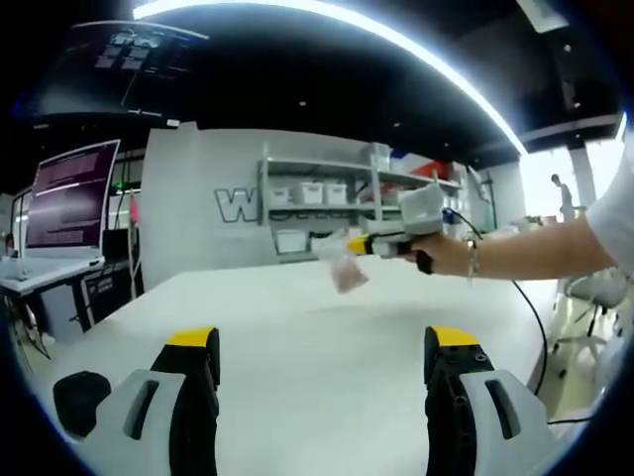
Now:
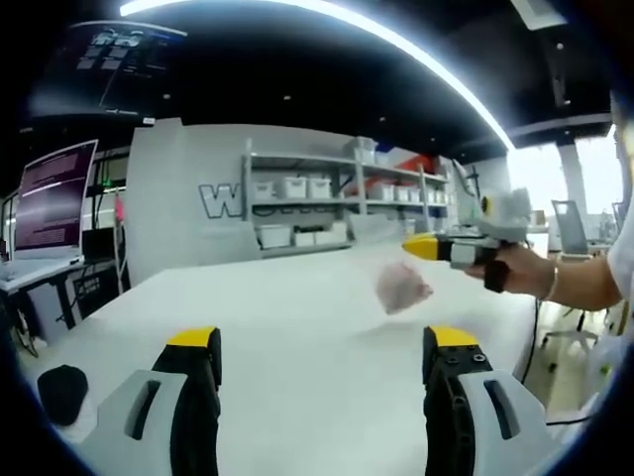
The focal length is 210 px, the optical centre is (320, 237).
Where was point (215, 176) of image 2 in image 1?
[232, 180]
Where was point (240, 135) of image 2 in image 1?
[257, 140]
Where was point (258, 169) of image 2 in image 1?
[274, 174]
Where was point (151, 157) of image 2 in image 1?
[166, 160]
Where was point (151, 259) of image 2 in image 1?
[165, 261]
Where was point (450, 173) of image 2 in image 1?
[464, 178]
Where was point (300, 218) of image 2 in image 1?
[316, 224]
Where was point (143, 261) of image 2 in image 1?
[159, 263]
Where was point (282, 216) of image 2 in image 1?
[298, 221]
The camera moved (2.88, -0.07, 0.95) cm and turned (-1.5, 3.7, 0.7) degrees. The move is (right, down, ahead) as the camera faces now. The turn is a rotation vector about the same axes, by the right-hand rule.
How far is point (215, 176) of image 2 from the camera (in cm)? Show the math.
In image 1: (232, 180)
Lens distortion: too large to triangulate
Depth by eye ≈ 252.9 cm
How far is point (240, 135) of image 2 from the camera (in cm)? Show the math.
In image 1: (257, 140)
Lens distortion: too large to triangulate
Depth by eye ≈ 266.5 cm
